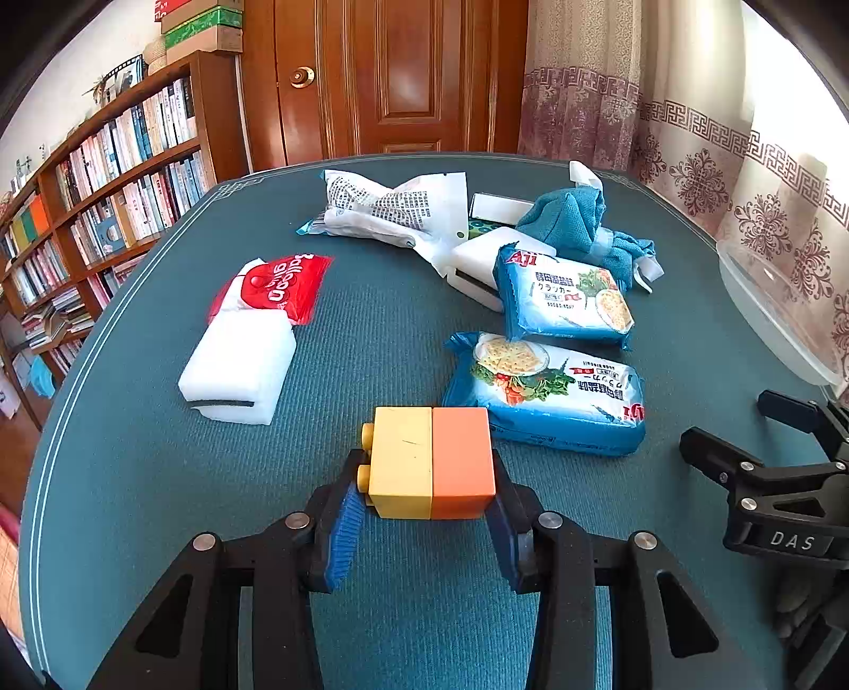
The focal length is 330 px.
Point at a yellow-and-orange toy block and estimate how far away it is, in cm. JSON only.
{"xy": [431, 456], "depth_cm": 10.1}
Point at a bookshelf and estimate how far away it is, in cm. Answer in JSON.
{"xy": [219, 142], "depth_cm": 57.7}
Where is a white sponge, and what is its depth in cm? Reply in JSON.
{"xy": [234, 374], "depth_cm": 12.3}
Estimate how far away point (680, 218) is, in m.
0.36
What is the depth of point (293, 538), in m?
0.07
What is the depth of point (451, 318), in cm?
18.5
